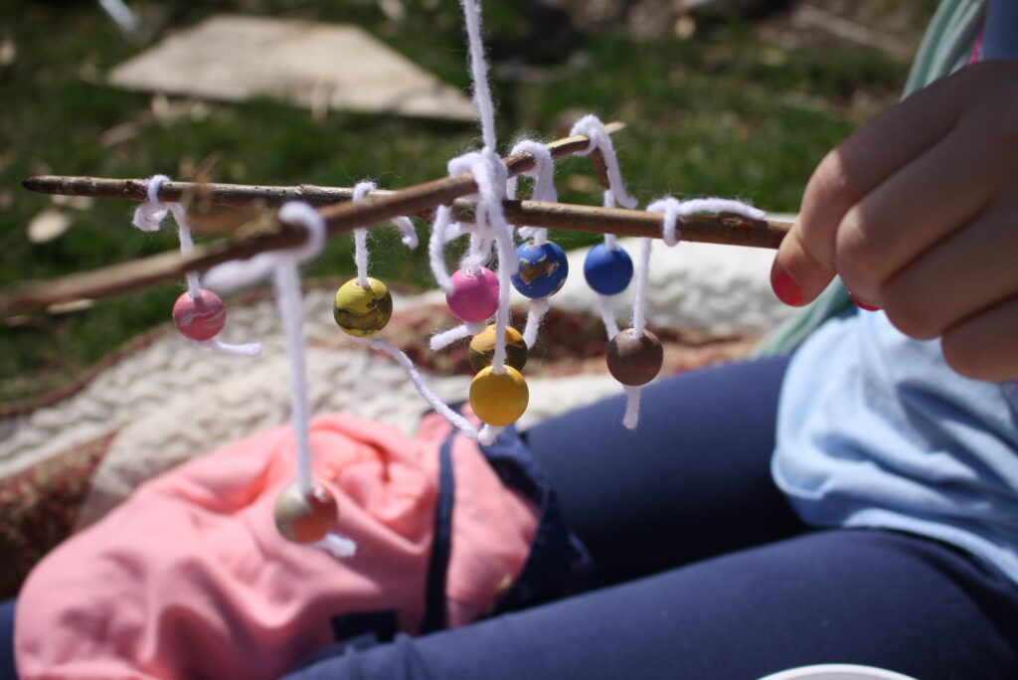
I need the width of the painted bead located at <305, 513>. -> 1.3 cm
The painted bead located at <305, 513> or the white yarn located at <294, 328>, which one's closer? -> the white yarn
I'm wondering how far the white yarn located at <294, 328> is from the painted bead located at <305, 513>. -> 5.3 cm
